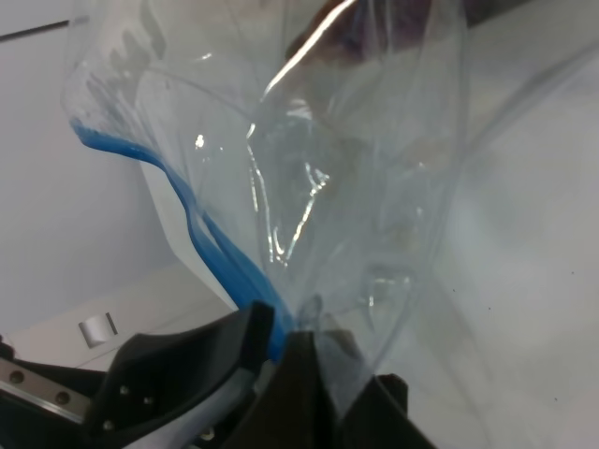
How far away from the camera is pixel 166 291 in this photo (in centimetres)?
106.4

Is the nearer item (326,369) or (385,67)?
(326,369)

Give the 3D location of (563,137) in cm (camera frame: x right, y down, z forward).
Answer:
(8.1, -2.8, 17.3)

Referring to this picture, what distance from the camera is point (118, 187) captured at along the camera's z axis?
0.847 m

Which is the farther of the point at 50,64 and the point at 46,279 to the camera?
the point at 46,279

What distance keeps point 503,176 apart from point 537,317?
2.17 inches

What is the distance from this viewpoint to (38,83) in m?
0.687

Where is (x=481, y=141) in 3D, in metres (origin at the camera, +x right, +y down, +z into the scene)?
(0.065, -0.031, 0.201)

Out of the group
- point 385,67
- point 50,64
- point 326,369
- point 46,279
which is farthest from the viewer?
point 46,279

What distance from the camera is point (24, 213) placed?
79.7cm

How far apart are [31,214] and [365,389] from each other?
2.664 ft

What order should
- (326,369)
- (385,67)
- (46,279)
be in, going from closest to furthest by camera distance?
(326,369), (385,67), (46,279)

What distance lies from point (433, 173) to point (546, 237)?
53 mm

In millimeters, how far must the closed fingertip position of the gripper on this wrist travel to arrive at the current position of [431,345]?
171

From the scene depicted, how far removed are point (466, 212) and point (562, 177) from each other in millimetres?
46

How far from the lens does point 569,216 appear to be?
0.597 ft

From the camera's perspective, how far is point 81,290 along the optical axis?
3.152ft

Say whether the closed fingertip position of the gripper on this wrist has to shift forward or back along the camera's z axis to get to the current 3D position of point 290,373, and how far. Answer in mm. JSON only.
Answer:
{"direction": "back", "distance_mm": 23}

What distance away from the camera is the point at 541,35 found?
16.7 cm

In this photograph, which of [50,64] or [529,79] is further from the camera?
[50,64]

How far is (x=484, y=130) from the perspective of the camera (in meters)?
0.198

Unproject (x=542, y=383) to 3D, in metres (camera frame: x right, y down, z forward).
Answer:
(0.095, 0.061, 0.222)

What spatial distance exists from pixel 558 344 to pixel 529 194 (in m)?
0.058

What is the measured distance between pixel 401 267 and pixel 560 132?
10.9cm

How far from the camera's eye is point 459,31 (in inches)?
7.58

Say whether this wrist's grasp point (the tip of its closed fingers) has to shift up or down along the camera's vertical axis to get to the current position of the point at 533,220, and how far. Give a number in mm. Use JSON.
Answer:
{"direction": "up", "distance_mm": 33}

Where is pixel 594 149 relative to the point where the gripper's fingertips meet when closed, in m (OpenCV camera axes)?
(0.082, -0.054, 0.046)
